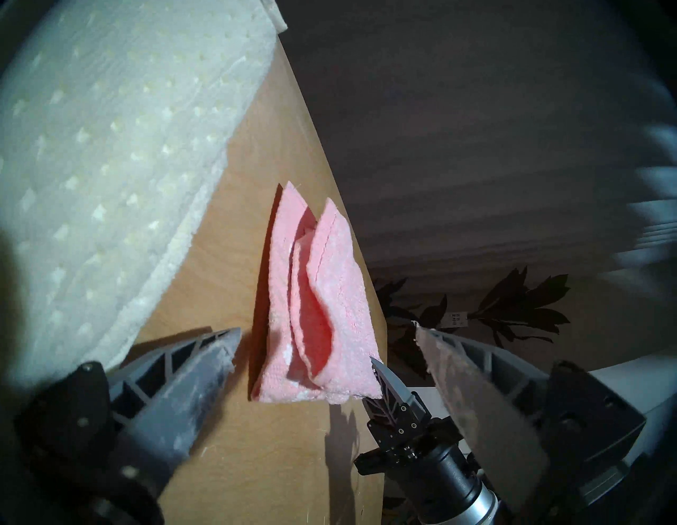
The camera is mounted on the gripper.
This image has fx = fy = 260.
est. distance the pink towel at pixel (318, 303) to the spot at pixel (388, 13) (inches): 31.4
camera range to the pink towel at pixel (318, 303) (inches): 7.6
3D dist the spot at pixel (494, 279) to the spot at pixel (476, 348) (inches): 60.1
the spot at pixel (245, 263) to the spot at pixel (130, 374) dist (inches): 4.2
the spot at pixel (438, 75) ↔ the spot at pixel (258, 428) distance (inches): 35.6
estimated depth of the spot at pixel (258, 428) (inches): 6.1
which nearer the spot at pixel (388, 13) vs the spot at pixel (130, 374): spot at pixel (130, 374)
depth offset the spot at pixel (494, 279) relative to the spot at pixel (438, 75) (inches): 26.8
